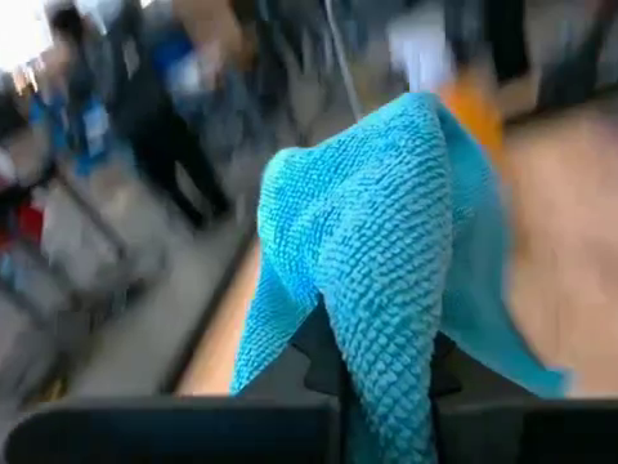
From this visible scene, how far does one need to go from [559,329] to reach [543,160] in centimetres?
32.8

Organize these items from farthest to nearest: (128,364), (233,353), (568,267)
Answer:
(128,364) > (233,353) > (568,267)

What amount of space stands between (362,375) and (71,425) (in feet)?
0.149

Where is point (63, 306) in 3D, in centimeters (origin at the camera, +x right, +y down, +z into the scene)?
(-163.4, 49.4, 279.9)

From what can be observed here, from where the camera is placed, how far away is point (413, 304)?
0.073 metres

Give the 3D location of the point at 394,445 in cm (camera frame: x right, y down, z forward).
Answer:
(1.4, 3.4, 6.5)

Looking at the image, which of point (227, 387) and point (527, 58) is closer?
point (227, 387)

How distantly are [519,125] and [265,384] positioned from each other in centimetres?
80.3

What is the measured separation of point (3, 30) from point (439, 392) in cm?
351.8

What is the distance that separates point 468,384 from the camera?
0.060 meters

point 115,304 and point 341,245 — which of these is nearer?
point 341,245

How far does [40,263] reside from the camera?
2713 millimetres

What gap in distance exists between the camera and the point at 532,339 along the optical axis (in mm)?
373

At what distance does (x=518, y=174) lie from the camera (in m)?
0.607

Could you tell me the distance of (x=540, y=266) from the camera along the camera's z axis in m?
0.440

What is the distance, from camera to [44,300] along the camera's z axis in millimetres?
2770

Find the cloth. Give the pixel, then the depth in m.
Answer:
(384,347), 0.070 m

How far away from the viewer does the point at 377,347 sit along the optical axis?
0.231 ft
